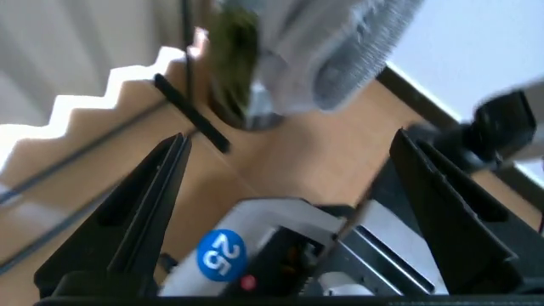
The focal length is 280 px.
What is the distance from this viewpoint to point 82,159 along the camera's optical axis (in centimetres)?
82.6

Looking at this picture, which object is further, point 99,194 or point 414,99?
point 414,99

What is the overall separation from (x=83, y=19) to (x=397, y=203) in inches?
33.87

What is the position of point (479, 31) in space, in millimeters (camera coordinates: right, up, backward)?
(770, 439, -987)

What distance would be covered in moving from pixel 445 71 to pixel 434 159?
122.8cm

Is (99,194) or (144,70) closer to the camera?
(99,194)

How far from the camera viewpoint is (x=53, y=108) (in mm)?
837

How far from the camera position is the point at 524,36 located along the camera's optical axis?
0.925 meters

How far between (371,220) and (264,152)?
62.3 centimetres

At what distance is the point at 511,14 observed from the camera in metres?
0.905

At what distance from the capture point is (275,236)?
58.7cm

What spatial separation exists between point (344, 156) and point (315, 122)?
0.585ft

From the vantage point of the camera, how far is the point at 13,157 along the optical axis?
788 millimetres

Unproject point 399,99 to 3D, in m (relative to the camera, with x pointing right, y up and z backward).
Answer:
(0.631, 0.253, -1.311)

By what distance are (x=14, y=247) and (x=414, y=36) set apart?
1.517m

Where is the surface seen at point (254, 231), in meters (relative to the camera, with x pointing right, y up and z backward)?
(-0.029, -0.165, -0.577)

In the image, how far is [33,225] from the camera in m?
0.723

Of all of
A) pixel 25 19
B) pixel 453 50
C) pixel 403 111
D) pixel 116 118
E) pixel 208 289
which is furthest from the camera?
pixel 403 111

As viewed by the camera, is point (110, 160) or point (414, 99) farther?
point (414, 99)

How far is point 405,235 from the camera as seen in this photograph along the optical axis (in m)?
0.391

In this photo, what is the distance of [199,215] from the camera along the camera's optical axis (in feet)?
2.742

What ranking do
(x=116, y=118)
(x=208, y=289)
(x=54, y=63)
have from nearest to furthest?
(x=208, y=289) < (x=54, y=63) < (x=116, y=118)

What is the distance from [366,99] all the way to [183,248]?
38.59 inches
